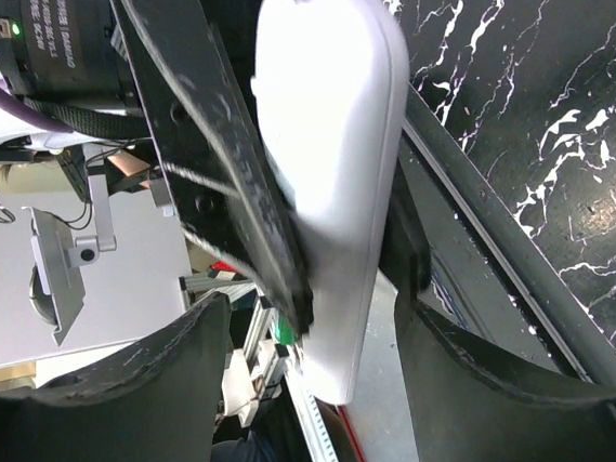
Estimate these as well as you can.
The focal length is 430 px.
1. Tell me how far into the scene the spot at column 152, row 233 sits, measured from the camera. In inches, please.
99.5
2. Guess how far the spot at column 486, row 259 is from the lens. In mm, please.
344
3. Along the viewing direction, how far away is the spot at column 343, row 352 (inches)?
5.1
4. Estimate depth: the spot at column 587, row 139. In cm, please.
26.3
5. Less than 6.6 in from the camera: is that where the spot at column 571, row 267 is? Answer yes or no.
no
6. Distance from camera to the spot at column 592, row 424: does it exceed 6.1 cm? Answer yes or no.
no
